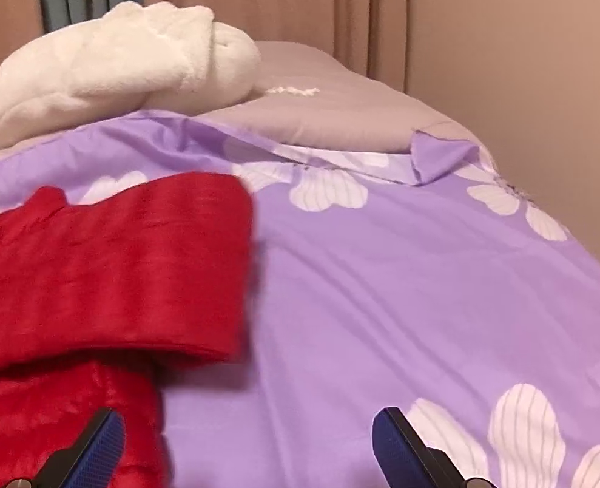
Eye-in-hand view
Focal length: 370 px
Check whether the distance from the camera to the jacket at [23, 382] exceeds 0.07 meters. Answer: Yes
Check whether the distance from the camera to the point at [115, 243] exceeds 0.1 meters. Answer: Yes
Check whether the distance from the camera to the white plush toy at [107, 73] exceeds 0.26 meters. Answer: Yes
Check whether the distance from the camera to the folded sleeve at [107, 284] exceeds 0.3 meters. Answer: No
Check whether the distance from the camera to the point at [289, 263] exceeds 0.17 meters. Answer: Yes
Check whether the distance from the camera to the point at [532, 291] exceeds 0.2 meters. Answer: Yes
